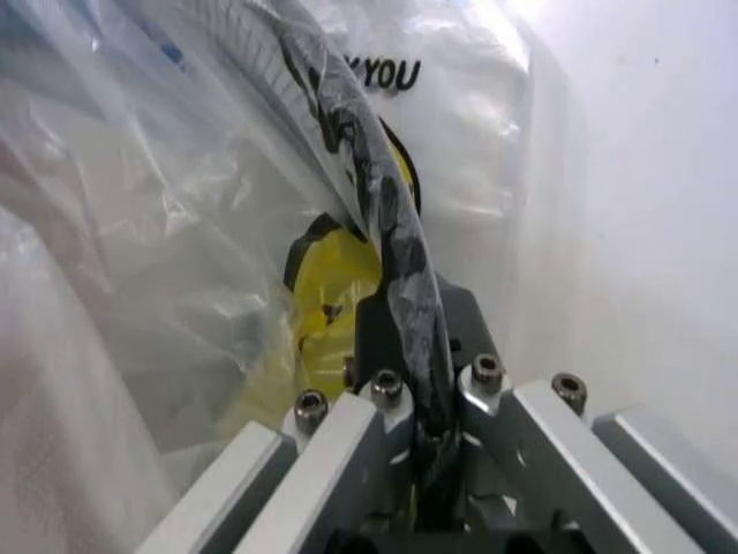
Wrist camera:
Prompt: Can you tell me which is farther away, the surface at 482,419 or the surface at 419,106?
(A) the surface at 419,106 (B) the surface at 482,419
Response: A

Prompt: Looking at this photo, what's the depth of the surface at 507,39?
(A) 0.404 m (B) 0.260 m (C) 0.167 m
Response: B

Prompt: From where this photo was taken, how far away is the surface at 678,391?
(A) 0.304 m (B) 0.648 m
Response: A

